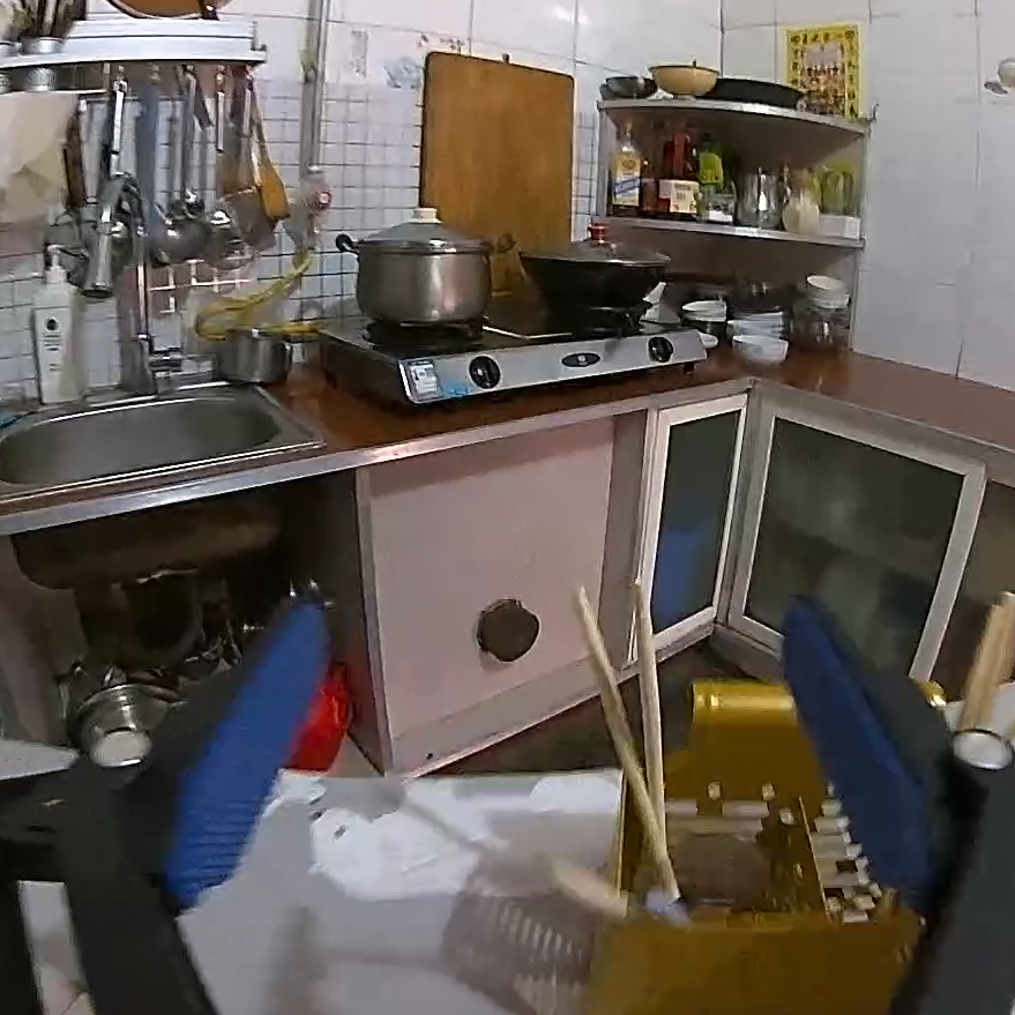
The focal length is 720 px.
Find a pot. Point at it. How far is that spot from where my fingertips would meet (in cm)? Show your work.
Where the fingertips would meet: pixel (546, 609), depth ≈ 13.1 cm
Pot: pixel (423, 271), depth ≈ 117.0 cm
Forward = object depth - fingertip depth = 117.0 - 13.1 = 103.9 cm
Right of the fingertips ≈ -20.9 cm
Down from the fingertips ≈ -28.8 cm
Distance = sqrt(forward^2 + right^2 + down^2) = sqrt(103.9^2 + (-20.9)^2 + (-28.8)^2) = 109.8 cm
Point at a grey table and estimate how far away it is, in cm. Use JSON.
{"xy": [364, 993], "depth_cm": 24.0}
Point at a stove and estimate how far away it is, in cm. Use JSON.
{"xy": [525, 365], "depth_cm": 119.5}
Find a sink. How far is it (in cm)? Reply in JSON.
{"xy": [133, 443], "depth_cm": 93.0}
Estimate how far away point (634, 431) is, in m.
1.355
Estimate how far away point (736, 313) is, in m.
2.024
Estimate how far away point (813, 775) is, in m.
0.247
